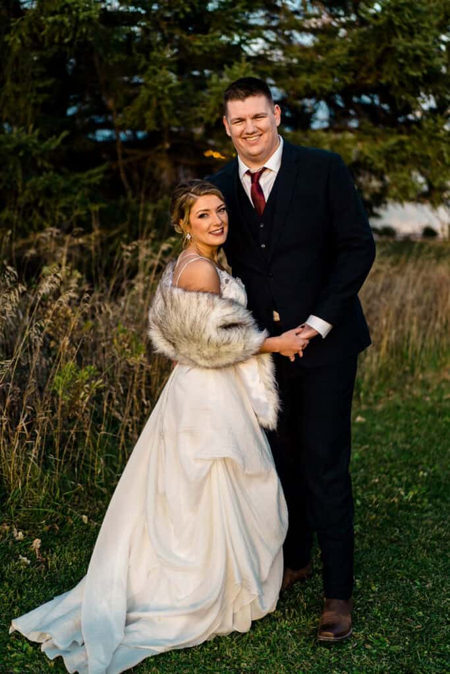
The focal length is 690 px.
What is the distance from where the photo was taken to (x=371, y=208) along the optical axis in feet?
32.7

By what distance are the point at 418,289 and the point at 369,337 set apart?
5.09 m

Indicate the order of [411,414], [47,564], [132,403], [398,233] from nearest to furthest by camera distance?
[47,564], [132,403], [411,414], [398,233]

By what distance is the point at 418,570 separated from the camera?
361 cm

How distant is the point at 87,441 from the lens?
4.54 meters

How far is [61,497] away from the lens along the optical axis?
13.7 ft

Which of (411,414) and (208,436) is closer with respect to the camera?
(208,436)

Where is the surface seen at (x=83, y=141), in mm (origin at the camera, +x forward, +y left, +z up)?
(7941, 1636, 2264)

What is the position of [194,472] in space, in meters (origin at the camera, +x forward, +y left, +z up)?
(2.88, 0.13, -0.57)

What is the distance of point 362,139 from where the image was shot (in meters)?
8.30

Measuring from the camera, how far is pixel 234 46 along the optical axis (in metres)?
7.51

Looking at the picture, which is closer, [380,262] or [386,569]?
[386,569]

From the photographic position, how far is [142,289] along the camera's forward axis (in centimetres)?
538

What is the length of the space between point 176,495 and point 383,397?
415cm

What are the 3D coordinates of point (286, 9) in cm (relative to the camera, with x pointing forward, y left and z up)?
(796, -71, 379)

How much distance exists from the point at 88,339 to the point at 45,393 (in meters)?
0.75

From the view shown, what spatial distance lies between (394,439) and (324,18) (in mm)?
5200

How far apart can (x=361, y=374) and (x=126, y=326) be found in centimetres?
288

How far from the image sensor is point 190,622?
113 inches

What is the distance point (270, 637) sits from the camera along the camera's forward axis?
9.77 ft

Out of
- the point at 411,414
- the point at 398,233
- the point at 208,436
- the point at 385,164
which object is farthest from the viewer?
the point at 398,233

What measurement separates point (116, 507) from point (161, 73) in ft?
17.1

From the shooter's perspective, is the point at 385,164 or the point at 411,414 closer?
the point at 411,414
